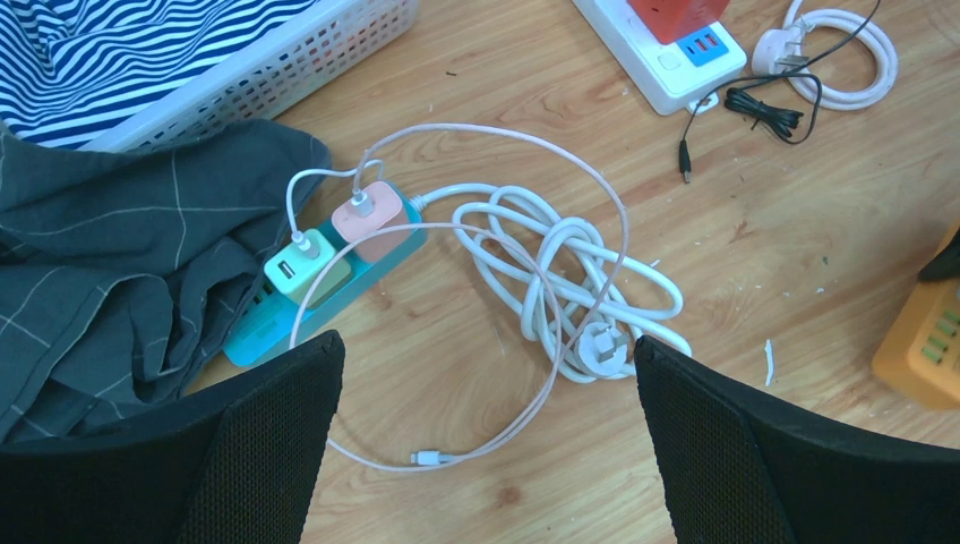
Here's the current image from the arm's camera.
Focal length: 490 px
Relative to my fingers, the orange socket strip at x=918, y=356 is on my right.
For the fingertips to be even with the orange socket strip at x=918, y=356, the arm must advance 83 mm.
